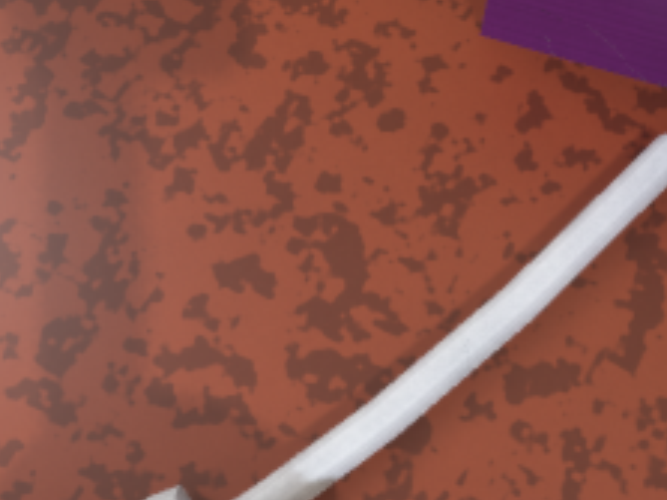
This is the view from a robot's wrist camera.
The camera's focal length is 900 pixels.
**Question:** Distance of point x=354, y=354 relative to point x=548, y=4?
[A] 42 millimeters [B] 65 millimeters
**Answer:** B

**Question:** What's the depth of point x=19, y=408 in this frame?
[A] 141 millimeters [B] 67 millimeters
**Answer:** A

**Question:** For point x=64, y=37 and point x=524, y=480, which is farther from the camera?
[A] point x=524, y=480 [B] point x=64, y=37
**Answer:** B

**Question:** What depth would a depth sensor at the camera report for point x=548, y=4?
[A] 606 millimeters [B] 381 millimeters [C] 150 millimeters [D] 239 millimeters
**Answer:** C

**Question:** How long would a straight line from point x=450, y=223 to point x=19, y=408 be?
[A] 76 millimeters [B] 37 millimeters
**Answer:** A

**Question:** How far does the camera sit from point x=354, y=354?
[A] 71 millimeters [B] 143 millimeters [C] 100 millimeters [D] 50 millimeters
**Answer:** B

